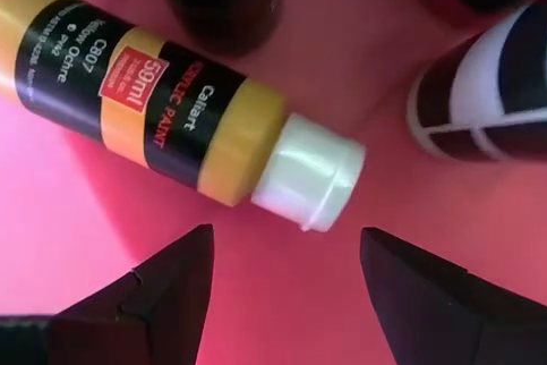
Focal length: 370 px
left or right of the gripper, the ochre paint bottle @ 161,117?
I'd say left.
